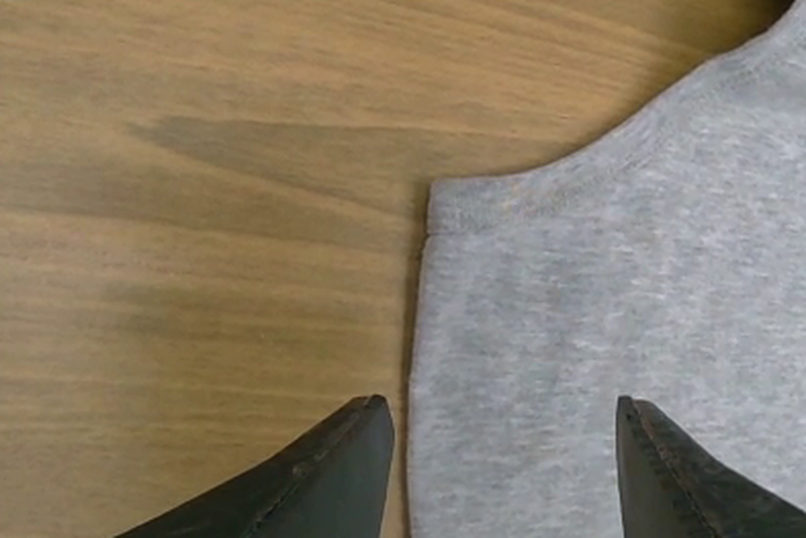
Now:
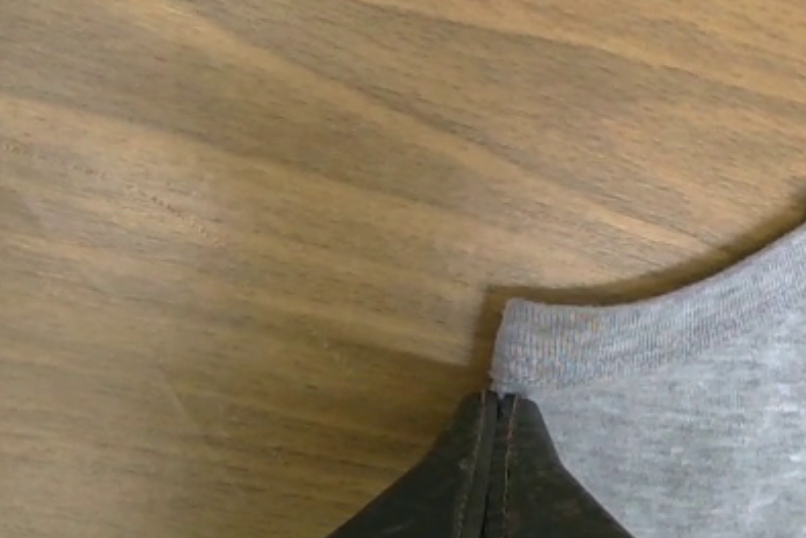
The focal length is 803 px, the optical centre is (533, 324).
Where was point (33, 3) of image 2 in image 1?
[56, 154]
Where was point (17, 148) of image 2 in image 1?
[56, 245]
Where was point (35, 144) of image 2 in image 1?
[67, 241]
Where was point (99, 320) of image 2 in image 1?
[121, 347]
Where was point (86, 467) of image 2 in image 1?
[125, 445]
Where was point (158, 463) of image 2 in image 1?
[171, 436]
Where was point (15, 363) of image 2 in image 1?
[70, 382]
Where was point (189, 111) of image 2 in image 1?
[162, 206]
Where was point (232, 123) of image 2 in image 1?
[190, 210]
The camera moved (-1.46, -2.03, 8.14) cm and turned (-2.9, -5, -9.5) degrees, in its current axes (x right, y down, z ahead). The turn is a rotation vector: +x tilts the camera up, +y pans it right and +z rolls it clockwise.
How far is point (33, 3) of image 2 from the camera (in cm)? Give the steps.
In image 1: (56, 154)
Lens distortion: small
Corrected for the turn = (56, 154) rotated by (2.9, 5, 9.5) degrees = (176, 51)
Shift in x = 176 - 33 = 143 px
Pixels from centre = 176 - 533 = -357 px
Depth = (focal length * move right - pixels from centre * move ahead) / shift = (803 * (-1.46) - (-357) * 8.14) / 143 = (-1172.38 - (-2905.98)) / 143 = 1733.6 / 143 = 12.1 cm
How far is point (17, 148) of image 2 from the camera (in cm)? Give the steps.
In image 1: (56, 245)
Lens distortion: small
Corrected for the turn = (56, 245) rotated by (2.9, 5, 9.5) degrees = (164, 139)
Shift in x = 164 - 17 = 147 px
Pixels from centre = 164 - 533 = -369 px
Depth = (focal length * move right - pixels from centre * move ahead) / shift = (803 * (-1.46) - (-369) * 8.14) / 147 = (-1172.38 - (-3003.66)) / 147 = 1831.28 / 147 = 12.5 cm
